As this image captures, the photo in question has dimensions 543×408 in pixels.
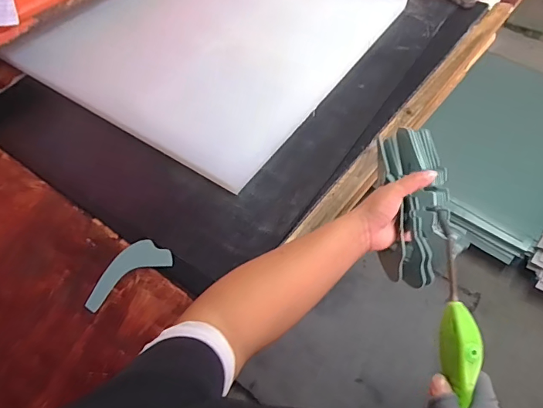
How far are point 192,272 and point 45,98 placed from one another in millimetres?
440

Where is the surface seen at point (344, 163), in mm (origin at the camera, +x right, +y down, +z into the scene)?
(119, -65, 708)

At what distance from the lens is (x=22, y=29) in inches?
30.55

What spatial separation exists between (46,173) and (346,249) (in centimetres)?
49.9

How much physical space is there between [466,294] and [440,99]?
91.6 centimetres

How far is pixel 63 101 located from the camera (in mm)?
770

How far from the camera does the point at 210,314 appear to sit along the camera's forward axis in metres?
0.414

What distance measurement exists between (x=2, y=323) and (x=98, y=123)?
0.336 m

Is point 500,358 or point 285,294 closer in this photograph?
point 285,294

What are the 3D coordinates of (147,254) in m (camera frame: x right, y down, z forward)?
(-0.173, 0.072, 0.627)

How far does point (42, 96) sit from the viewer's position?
31.88 inches

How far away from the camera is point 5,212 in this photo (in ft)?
2.235

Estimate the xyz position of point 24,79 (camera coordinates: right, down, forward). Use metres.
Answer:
(-0.450, -0.226, 0.843)

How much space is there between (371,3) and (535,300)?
1.133m

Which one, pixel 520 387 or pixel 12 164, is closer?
pixel 12 164

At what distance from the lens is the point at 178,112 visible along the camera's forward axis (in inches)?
29.41

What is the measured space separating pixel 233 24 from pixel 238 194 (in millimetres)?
385

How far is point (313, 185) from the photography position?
68.8cm

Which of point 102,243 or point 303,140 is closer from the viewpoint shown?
point 102,243

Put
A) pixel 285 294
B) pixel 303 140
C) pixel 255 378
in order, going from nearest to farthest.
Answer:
1. pixel 285 294
2. pixel 303 140
3. pixel 255 378

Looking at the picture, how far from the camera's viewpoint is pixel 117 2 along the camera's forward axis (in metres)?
0.868

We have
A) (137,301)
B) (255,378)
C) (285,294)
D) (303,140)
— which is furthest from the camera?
(255,378)

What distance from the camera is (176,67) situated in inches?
30.65
